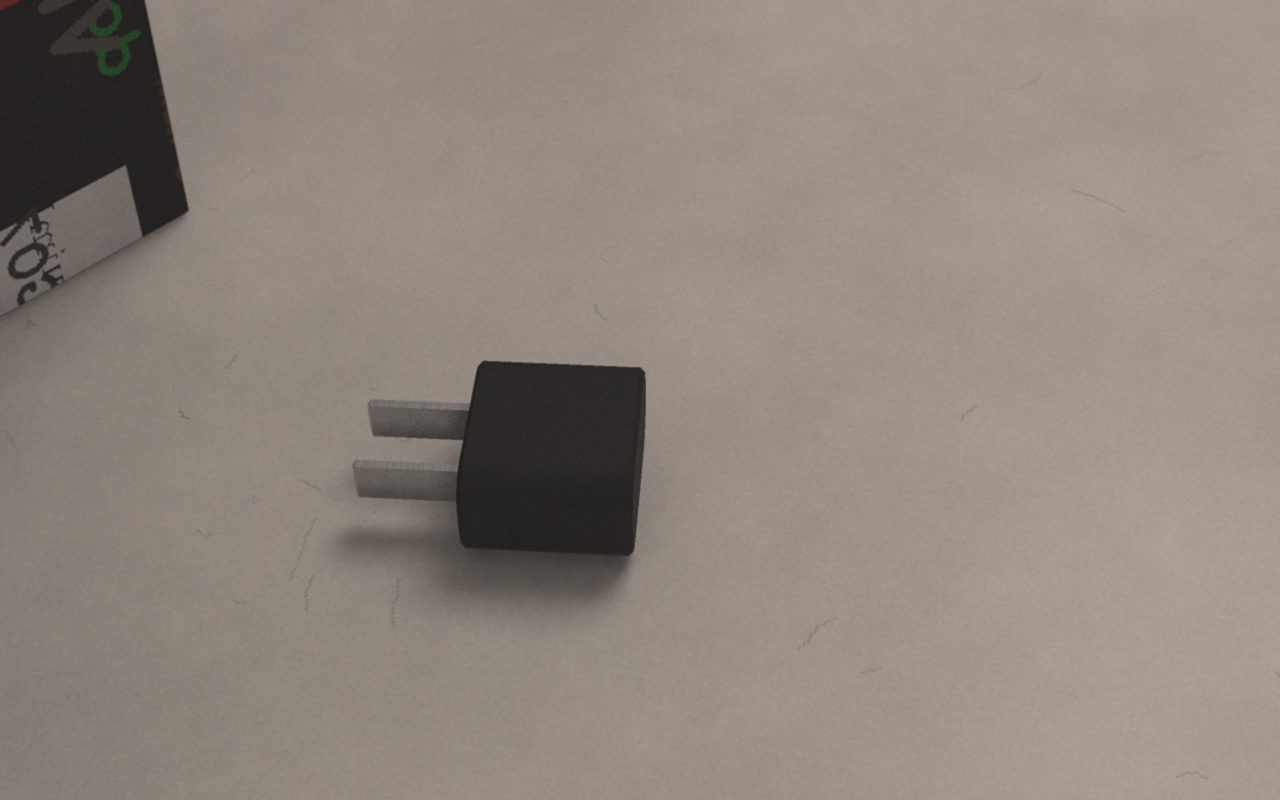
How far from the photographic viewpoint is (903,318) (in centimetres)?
31.4

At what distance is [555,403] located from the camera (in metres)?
0.276

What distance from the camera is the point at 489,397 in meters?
0.277

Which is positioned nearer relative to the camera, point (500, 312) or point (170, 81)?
point (500, 312)

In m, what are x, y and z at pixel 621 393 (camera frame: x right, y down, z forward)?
(-0.003, -0.001, 0.278)

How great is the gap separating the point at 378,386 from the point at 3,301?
0.215 ft

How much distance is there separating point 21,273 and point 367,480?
80 mm

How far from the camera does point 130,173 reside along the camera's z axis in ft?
1.052

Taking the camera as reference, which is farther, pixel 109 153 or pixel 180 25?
pixel 180 25

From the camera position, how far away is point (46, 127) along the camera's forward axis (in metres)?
0.303

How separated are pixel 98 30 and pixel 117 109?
0.015 meters

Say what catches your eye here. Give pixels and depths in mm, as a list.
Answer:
- plug (527, 457): 268 mm

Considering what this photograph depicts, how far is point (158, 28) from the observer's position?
379mm

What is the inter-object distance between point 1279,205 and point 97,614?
0.692 feet

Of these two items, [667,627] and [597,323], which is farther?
[597,323]

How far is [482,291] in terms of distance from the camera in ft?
1.049

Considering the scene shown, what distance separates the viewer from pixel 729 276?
32.2 cm

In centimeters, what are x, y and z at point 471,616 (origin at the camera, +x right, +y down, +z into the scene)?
(-2.4, 3.1, 26.8)
